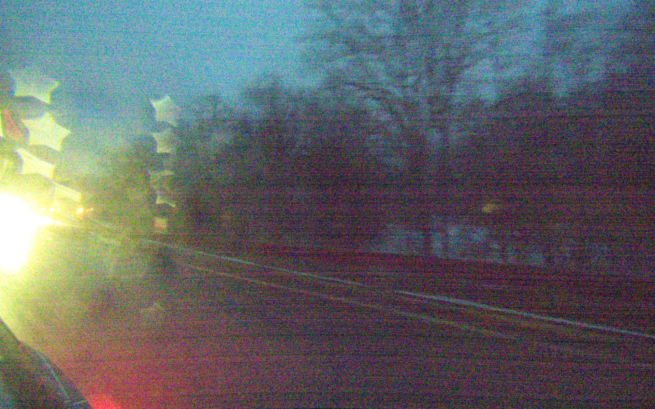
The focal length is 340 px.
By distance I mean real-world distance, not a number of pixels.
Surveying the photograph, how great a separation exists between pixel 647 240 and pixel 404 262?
1318cm

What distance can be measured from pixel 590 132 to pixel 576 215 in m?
16.8

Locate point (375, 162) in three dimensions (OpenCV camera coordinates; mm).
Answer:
(5499, -4143, 35578)

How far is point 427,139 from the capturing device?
116 feet

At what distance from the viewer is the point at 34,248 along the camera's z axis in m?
14.3

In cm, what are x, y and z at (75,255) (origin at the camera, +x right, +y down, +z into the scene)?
(-867, 179, 1197)

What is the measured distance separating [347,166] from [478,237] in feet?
61.0

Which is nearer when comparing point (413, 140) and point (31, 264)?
point (31, 264)

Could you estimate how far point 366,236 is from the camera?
29.8m

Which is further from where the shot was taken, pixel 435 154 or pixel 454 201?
pixel 435 154

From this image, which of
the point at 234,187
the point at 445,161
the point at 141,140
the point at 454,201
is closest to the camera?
the point at 454,201

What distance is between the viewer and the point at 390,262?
22785mm

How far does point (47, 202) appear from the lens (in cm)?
5643

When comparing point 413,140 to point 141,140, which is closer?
point 413,140

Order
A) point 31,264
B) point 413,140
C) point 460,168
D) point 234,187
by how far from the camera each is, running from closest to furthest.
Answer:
point 31,264 → point 460,168 → point 413,140 → point 234,187

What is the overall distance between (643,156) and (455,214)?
15252 millimetres

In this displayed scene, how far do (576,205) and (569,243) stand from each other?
474cm

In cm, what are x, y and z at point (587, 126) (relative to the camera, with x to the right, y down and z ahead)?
(2254, -634, 2895)

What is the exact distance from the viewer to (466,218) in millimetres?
23805

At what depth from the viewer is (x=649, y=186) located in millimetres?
20791

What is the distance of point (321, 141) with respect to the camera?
3472cm

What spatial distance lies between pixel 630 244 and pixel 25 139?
103321mm

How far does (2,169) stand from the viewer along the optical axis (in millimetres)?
66634
